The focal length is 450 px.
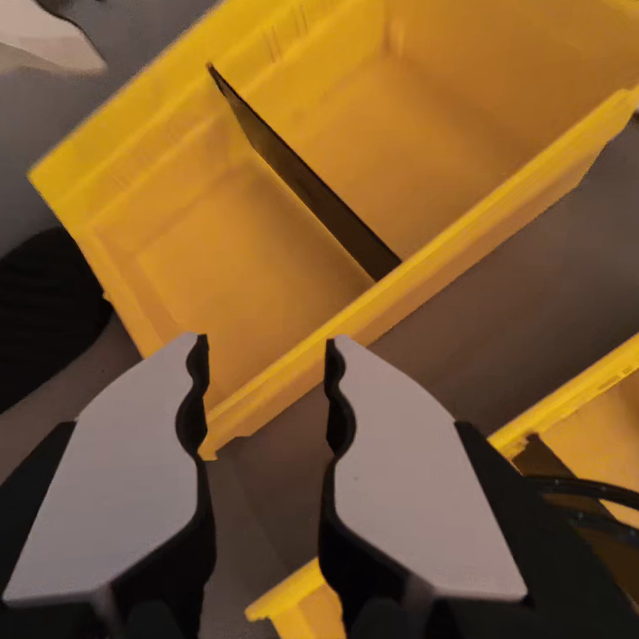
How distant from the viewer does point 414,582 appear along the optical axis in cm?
6.2

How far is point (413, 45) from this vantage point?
0.359 meters

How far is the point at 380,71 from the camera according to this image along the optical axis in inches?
14.85

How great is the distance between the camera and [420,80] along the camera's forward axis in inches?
14.41

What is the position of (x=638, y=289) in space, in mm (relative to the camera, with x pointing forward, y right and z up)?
(283, 179, 14)

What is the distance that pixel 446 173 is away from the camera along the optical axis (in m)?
0.335

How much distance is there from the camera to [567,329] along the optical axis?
283 mm

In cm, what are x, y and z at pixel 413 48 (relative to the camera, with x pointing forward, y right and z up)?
(36.0, 6.5, 19.3)

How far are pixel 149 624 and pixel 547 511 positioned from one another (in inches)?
2.53

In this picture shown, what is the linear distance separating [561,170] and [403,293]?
95mm

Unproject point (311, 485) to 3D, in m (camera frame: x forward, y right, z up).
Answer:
(0.278, -0.006, -0.107)

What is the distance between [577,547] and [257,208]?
0.324 m

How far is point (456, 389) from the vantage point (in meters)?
0.282

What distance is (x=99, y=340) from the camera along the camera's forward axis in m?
0.349

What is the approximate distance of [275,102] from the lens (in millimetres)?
357
